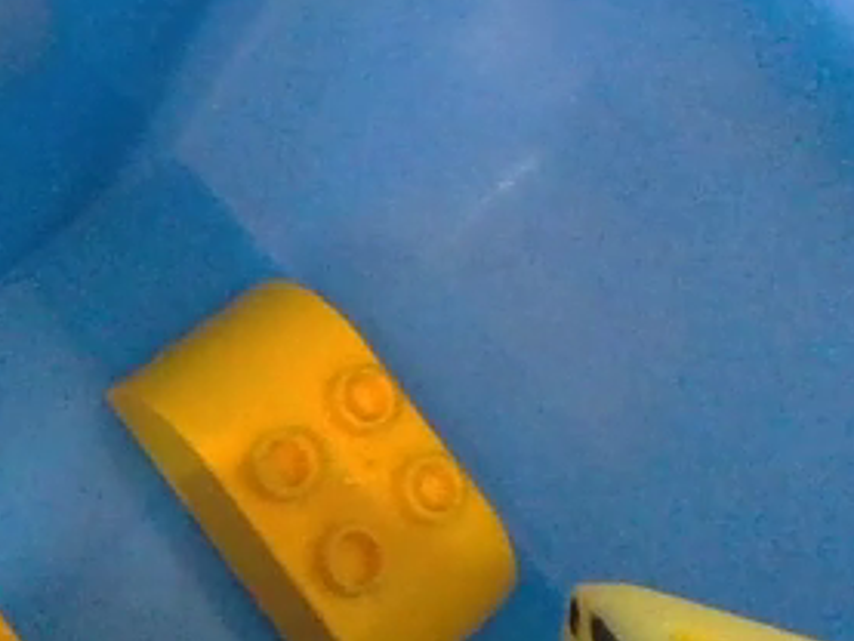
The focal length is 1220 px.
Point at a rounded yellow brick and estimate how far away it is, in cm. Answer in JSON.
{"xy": [322, 497], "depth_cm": 16.9}
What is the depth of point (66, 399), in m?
0.181
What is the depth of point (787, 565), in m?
0.145
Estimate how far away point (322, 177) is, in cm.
17.3
